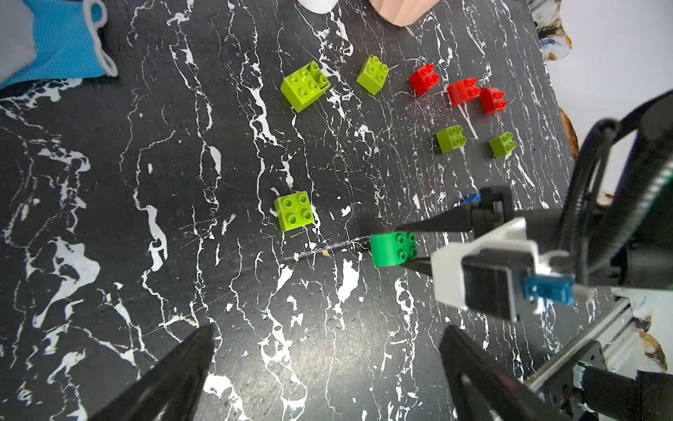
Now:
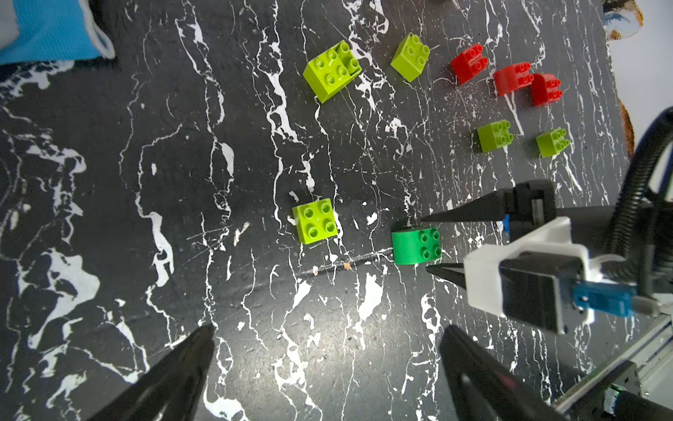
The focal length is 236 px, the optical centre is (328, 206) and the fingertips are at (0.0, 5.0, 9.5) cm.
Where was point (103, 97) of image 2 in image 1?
[106, 108]
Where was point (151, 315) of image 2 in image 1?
[147, 297]
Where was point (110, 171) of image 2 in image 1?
[111, 170]
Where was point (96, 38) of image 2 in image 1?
[103, 60]
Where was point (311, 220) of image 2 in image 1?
[290, 209]
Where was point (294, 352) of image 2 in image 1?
[279, 332]
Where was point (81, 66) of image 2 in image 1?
[88, 83]
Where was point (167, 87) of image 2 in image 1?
[162, 99]
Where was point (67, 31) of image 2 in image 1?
[78, 54]
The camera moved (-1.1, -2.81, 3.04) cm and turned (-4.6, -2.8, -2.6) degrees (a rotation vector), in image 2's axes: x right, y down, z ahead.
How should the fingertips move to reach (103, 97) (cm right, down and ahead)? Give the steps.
In image 1: (106, 108)
Lens distortion: small
With the camera's turn undone = (106, 108) rotated by (4.6, 2.8, 2.6) degrees = (124, 80)
Parallax in x = 124 - 103 = 21 px
Pixels from centre = 124 - 328 = -204 px
Depth = (focal length * move right - pixels from centre * move ahead) / parallax = (236 * (-1.1) - (-204) * 3.04) / 21 = (-259.6 - (-620.16)) / 21 = 360.56 / 21 = 17.2 cm
Right of the camera ~ -16.5 cm
Down from the camera ~ -7.5 cm
From the fingertips = (right, down, depth) - fingertips = (-16.5, -7.5, 17.2) - (0.0, 5.0, 9.5) = (-16.5, -12.5, 7.7) cm
Between the fingers? no
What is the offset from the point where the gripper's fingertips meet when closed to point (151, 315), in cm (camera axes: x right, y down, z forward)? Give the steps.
In image 1: (147, 297)
Lens distortion: small
With the camera's turn undone = (147, 297) rotated by (4.6, 2.8, 2.6) degrees = (166, 266)
Parallax in y = 266 - 315 = -49 px
Pixels from centre = 266 - 206 = 60 px
Depth = (focal length * move down - pixels from centre * move ahead) / parallax = (236 * (-2.81) - 60 * 3.04) / (-49) = (-663.16 - 182.4) / (-49) = -845.56 / (-49) = 17.3 cm
Right of the camera ~ -13.0 cm
Down from the camera ~ 7.5 cm
From the fingertips = (right, down, depth) - fingertips = (-13.0, 7.5, 17.3) - (0.0, 5.0, 9.5) = (-13.0, 2.5, 7.8) cm
Between the fingers? no
